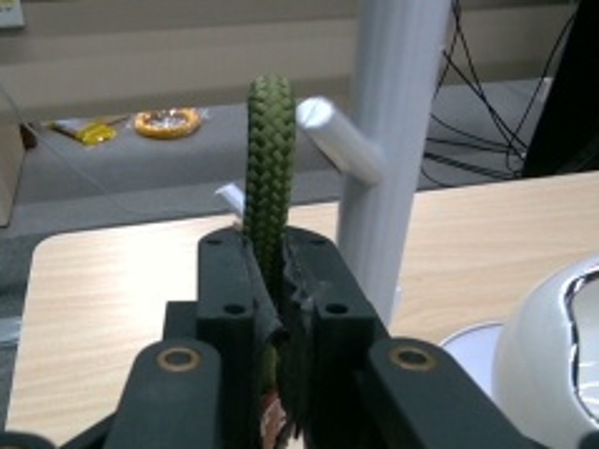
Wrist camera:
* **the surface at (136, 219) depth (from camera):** 65 inches
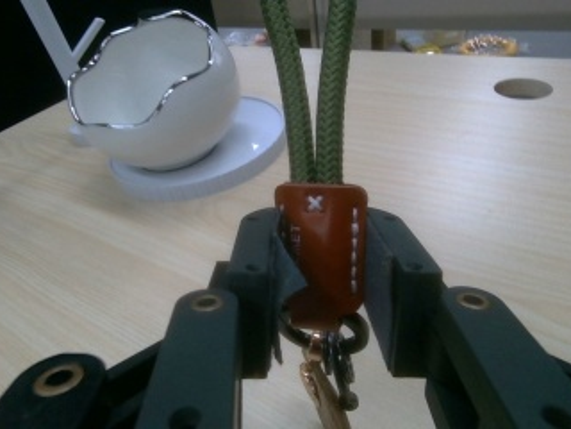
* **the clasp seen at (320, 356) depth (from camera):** 4 inches
